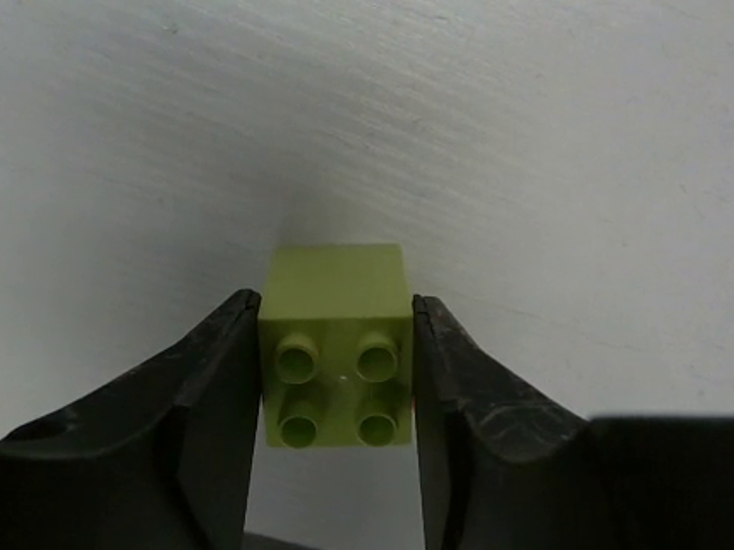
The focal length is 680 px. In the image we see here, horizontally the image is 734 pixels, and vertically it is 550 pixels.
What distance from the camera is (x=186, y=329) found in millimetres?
178

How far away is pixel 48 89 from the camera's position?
0.494ft

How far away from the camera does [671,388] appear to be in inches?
7.59

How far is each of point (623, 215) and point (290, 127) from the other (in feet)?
0.283

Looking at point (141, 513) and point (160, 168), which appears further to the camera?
point (160, 168)

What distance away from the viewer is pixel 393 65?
0.499 feet

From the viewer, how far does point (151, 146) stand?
0.157 m

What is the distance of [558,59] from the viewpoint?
0.504ft

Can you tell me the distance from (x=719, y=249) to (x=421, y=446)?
0.103 meters

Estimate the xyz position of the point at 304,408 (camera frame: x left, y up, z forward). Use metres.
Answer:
(0.012, -0.026, 0.134)

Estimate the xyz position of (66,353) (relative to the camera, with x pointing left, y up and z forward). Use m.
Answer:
(0.080, -0.021, 0.179)

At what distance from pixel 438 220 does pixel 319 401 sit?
0.188 feet

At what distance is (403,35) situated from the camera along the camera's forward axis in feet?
0.491

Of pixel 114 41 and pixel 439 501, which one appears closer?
pixel 439 501

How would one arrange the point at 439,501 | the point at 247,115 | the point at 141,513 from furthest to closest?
the point at 247,115 > the point at 439,501 > the point at 141,513

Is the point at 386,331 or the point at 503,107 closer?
the point at 386,331

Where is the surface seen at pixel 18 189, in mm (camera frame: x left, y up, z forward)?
(84, 21, 160)

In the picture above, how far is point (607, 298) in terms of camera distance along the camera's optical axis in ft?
0.590

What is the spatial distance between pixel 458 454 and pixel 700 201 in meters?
0.126

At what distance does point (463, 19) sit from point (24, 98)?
4.02 inches

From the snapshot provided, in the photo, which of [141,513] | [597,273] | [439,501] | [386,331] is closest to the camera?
[141,513]

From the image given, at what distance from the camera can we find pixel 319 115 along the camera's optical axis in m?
0.156

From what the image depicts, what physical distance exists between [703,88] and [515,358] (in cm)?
8.3
